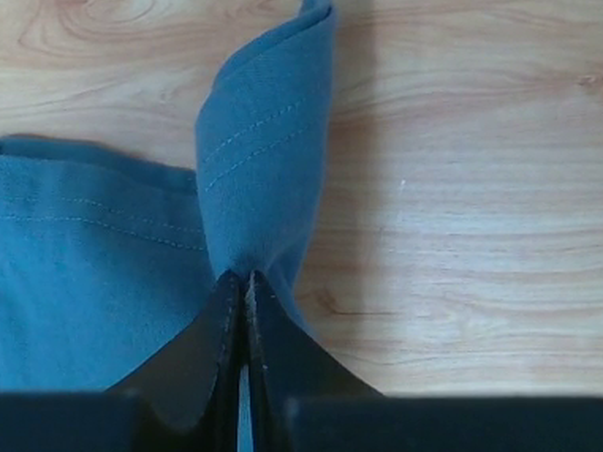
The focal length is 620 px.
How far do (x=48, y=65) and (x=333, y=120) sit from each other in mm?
92

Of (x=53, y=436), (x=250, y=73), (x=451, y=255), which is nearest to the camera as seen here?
(x=53, y=436)

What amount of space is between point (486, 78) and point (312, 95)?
0.167 ft

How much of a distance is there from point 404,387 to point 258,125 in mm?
99

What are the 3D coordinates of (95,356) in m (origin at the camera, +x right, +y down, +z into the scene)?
(-0.070, 0.044, 0.205)

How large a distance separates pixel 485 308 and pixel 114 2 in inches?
5.81

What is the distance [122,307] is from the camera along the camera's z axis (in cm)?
19.8

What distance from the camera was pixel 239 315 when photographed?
0.12m

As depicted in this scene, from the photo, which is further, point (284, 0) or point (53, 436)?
point (284, 0)

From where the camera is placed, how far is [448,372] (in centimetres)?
20.1

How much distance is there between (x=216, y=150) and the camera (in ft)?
0.55

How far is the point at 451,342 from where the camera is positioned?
7.80 inches

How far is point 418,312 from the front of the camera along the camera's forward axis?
19.7 cm

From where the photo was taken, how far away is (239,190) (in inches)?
6.32

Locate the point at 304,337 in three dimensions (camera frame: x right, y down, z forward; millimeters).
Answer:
(0, 19, 103)

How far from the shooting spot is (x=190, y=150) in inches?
7.48

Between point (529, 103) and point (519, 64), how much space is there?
1.2 cm

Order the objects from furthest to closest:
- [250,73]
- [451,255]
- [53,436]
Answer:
[451,255], [250,73], [53,436]

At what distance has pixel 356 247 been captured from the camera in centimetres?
19.3

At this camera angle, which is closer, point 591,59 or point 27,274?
point 591,59

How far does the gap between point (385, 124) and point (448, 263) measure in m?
0.05

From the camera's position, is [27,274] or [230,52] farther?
[27,274]

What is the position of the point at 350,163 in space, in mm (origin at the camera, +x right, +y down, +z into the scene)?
(15, -19, 187)
